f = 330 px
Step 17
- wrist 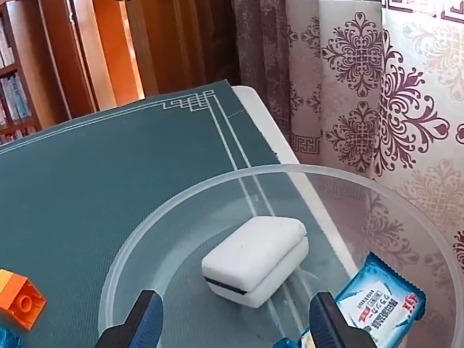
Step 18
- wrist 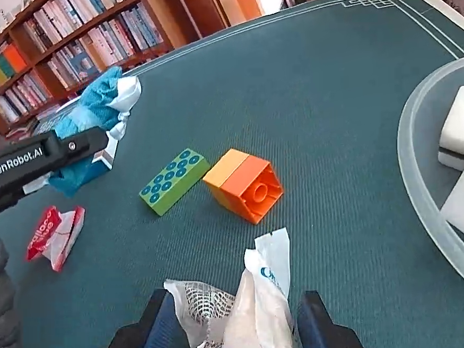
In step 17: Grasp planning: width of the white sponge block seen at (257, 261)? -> 0.047 m.
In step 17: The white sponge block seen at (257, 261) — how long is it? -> 0.070 m.
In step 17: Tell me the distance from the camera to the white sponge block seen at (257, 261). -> 0.186 m.
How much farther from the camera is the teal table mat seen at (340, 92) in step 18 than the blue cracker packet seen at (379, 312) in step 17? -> 0.106 m.
